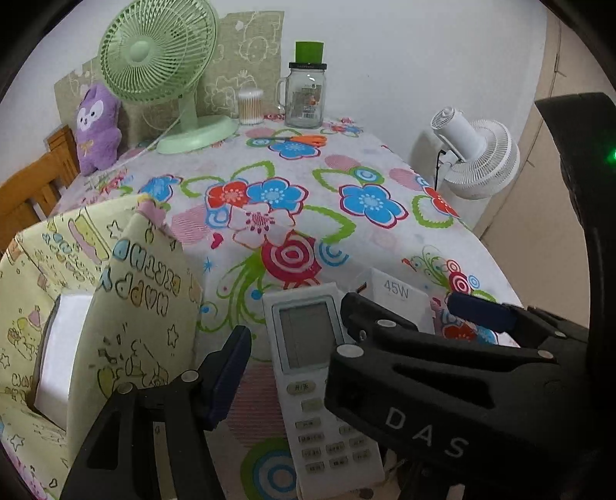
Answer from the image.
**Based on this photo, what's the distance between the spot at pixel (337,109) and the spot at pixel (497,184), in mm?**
Somewhere around 471 mm.

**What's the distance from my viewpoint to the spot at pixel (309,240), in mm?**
It's roughly 216 mm from the lens.

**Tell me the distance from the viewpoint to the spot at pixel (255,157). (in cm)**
Roughly 32 cm.

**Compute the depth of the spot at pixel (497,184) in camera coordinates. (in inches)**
18 in, roughly.

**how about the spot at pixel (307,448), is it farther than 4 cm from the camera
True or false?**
true

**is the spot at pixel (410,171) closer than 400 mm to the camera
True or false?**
true

